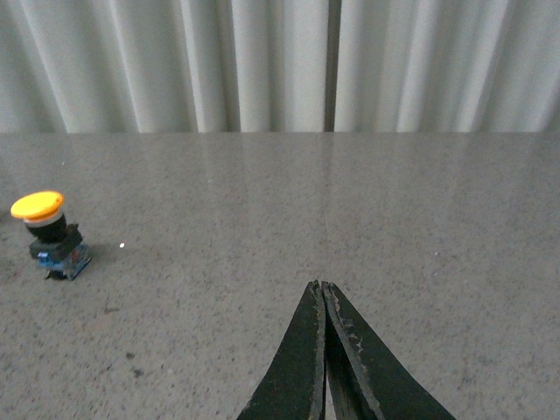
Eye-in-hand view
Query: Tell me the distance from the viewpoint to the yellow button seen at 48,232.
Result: around 29.7 cm
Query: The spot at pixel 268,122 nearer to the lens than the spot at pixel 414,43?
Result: no
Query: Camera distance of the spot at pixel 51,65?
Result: around 60.9 cm
